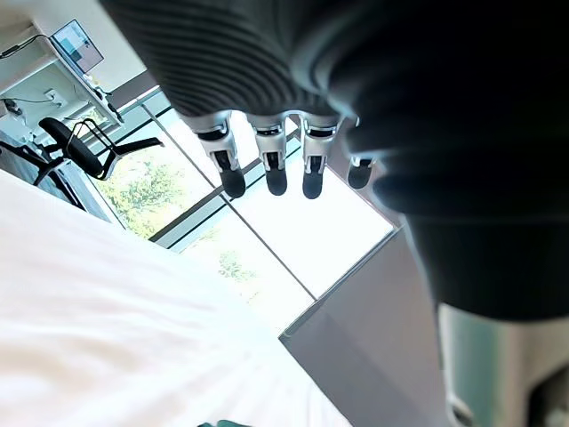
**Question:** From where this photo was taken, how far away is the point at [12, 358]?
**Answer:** 17.4 cm

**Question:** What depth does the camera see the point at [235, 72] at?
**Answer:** 7.5 cm

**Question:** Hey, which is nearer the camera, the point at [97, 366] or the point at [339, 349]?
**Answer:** the point at [97, 366]

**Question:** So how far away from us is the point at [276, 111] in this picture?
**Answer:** 9.0 cm

